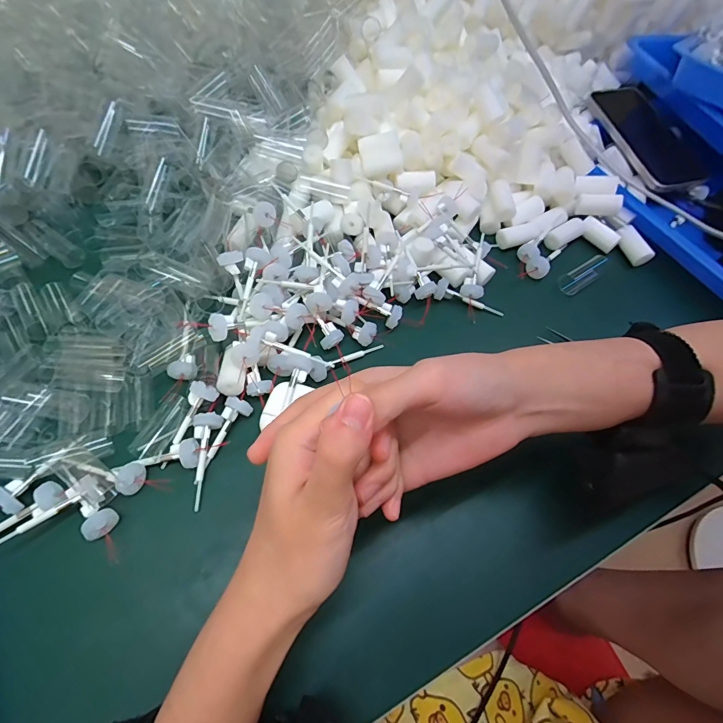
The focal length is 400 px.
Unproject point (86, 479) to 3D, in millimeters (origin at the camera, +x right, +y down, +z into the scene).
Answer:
(-190, 81, 274)

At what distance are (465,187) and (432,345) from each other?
16.9cm

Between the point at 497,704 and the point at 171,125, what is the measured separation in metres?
0.671

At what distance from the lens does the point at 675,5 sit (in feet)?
1.745

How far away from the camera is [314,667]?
237 millimetres

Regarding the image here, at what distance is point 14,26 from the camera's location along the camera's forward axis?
0.375 meters

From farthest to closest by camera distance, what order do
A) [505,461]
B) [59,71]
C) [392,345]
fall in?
[59,71]
[392,345]
[505,461]

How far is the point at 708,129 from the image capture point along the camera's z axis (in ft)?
1.486

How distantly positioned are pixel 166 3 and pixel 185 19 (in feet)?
0.073

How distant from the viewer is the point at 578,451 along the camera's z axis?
0.853 feet

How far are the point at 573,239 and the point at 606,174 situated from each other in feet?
0.276

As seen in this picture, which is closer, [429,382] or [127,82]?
[429,382]

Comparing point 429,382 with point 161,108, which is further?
point 161,108

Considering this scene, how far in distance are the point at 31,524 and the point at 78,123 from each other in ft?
1.197

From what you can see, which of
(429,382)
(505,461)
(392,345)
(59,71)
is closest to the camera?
(429,382)

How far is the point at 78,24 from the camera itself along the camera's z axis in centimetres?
39.7

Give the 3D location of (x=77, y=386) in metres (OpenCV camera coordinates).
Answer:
(-0.214, 0.019, 0.299)

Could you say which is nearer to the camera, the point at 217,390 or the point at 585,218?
the point at 217,390

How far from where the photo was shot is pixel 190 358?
0.319 metres

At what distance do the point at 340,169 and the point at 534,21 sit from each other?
1.234ft

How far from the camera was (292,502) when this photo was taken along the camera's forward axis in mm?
172

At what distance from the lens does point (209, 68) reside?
439 millimetres

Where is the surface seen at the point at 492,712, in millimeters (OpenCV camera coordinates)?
(128, 343, 388)
